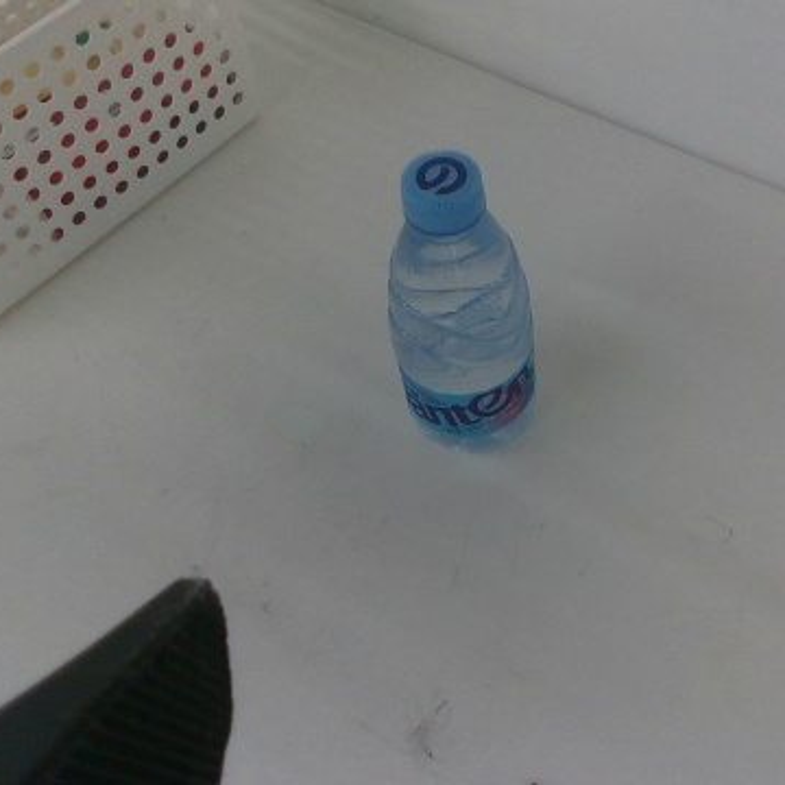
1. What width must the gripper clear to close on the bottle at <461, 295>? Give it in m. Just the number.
0.062
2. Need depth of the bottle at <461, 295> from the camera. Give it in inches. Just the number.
15.7
